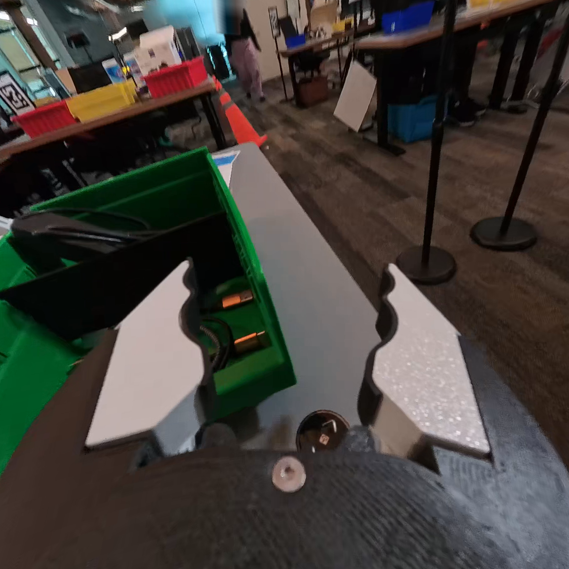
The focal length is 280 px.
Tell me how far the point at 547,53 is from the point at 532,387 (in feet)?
8.490

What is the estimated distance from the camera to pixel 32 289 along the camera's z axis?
23.5 centimetres

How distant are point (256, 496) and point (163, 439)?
0.089 ft

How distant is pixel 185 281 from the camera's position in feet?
0.370

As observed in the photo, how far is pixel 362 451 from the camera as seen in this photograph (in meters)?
0.054

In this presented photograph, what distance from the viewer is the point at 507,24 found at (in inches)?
64.27

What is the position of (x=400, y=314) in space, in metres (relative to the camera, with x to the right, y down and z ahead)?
(0.040, 0.010, 0.094)

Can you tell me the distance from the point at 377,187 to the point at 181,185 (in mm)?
1727

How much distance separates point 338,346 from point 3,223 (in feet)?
2.101

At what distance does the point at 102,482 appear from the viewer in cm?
5.3

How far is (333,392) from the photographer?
189mm

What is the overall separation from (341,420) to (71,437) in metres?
0.150

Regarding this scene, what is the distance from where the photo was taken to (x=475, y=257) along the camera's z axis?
1.191 metres

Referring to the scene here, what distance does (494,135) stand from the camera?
6.439ft

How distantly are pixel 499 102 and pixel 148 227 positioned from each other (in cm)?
307.4

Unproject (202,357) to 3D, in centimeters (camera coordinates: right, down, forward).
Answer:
(-2.3, 2.0, 7.8)

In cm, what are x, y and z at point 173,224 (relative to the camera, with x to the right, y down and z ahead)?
(-14.8, -8.1, 37.2)

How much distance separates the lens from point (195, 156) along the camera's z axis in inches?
13.20
